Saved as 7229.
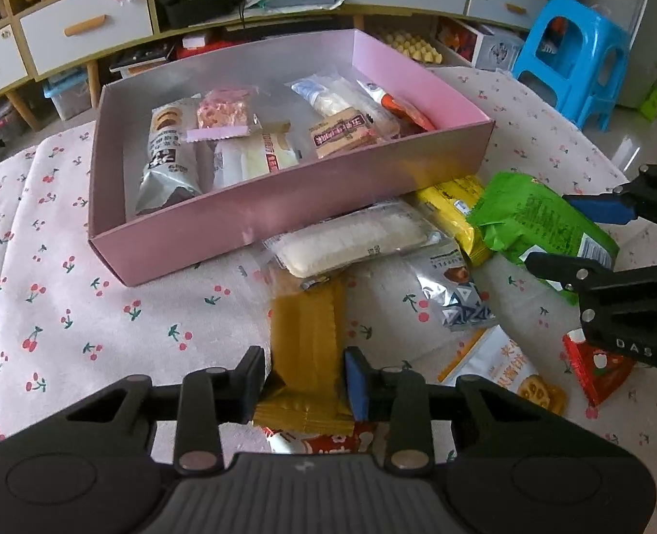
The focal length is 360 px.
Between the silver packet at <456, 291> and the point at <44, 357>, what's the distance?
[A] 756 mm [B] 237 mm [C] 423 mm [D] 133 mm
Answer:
B
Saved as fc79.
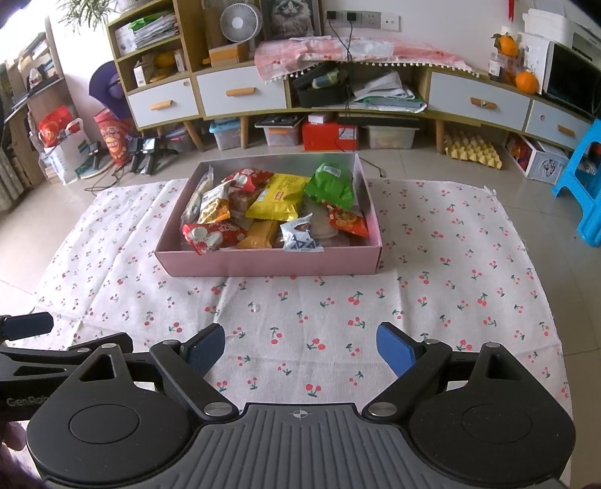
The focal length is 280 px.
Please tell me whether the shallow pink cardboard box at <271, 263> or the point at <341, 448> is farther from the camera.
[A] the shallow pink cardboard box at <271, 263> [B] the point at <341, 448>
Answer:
A
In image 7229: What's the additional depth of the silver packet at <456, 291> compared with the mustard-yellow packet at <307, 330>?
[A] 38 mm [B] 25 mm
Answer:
A
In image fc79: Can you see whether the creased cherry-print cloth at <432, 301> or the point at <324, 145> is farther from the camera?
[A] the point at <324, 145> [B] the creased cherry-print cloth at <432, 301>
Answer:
A
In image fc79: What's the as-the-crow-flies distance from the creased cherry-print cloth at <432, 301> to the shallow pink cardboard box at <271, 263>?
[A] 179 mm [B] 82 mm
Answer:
A
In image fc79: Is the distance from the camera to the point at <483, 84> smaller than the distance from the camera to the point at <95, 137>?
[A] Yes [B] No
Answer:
A
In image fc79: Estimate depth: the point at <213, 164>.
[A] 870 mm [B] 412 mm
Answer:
B
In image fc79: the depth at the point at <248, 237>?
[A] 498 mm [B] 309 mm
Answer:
B
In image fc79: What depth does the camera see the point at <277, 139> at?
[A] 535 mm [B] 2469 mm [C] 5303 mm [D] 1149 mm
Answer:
D
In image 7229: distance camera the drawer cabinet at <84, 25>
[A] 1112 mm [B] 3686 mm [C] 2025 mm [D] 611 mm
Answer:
D
